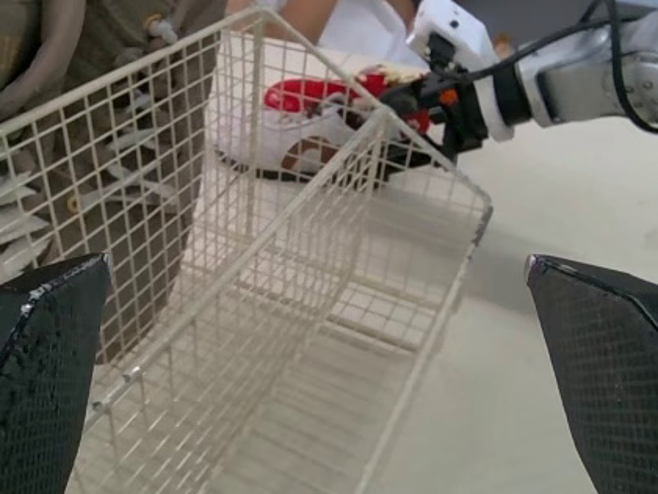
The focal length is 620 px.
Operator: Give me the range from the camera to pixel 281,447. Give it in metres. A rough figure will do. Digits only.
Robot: 0.32
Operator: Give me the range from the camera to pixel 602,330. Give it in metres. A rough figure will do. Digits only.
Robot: 0.08
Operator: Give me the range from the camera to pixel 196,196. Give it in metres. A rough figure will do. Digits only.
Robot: 0.31
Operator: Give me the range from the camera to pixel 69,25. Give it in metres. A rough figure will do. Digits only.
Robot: 0.17
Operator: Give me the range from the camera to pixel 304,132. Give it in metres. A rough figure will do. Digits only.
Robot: 0.47
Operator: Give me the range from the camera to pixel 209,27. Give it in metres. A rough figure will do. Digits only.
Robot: 0.26
